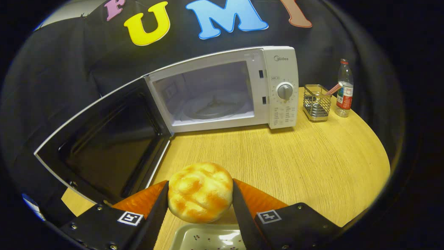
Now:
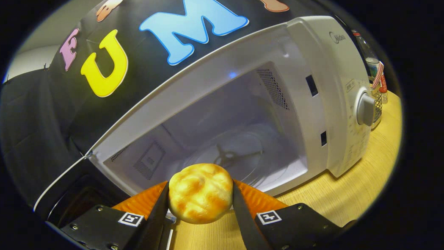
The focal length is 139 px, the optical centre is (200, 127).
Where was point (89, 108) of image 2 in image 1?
[120, 51]
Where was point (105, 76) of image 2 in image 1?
[147, 31]
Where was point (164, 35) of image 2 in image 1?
[203, 18]
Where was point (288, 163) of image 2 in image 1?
[246, 111]
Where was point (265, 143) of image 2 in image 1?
[240, 100]
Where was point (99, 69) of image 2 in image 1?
[143, 26]
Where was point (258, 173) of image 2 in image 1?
[229, 111]
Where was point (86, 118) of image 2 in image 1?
[115, 61]
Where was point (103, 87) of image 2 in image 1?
[142, 38]
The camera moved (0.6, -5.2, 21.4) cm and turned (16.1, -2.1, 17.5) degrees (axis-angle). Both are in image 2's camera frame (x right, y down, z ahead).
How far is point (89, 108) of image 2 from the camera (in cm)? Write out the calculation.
Match in image 1: (120, 51)
Lens distortion: too large to triangulate
Depth by eye ~ 53.1 cm
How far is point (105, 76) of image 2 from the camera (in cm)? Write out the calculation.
Match in image 1: (147, 31)
Lens distortion: too large to triangulate
Depth by eye ~ 47.0 cm
